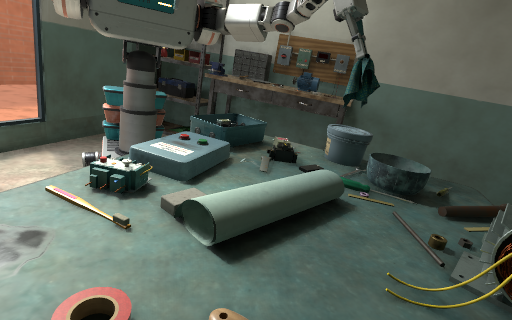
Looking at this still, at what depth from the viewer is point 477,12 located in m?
2.702

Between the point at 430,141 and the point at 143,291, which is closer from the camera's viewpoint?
the point at 143,291

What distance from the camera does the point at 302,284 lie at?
37.0 cm

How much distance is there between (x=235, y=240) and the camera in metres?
0.435

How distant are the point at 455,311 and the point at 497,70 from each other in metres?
3.267

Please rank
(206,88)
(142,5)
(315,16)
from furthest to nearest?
(206,88) → (315,16) → (142,5)

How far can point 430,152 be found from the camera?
310.0 cm

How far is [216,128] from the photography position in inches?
33.38

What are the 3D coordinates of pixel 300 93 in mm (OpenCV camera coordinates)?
(419, -627, 2796)

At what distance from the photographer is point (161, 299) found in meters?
0.311

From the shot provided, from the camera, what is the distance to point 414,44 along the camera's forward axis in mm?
2923

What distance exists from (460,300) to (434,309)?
0.056 m

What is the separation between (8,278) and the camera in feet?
0.993

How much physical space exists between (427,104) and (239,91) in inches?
75.35

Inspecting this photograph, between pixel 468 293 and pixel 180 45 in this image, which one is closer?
pixel 468 293

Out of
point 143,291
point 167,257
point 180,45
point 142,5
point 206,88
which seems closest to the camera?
point 143,291

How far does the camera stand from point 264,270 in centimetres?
38.3

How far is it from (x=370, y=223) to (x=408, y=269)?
0.430ft

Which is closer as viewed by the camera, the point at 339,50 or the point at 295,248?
the point at 295,248

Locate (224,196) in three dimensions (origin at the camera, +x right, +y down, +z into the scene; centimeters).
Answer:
(-4.6, 5.3, 43.4)

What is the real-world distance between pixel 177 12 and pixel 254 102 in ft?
7.914

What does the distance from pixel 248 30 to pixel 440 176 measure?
2808 mm

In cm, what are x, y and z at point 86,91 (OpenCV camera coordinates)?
(-176.6, -71.4, 309.1)
